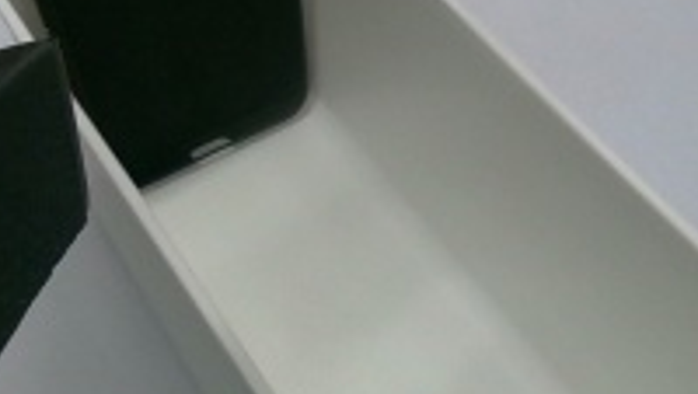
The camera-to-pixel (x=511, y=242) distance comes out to 22 centimeters.
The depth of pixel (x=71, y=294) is 24 centimeters.
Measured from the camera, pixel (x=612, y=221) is 17 centimeters away.
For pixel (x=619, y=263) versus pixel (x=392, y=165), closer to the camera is pixel (x=619, y=263).
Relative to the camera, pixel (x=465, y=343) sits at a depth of 24 centimeters.
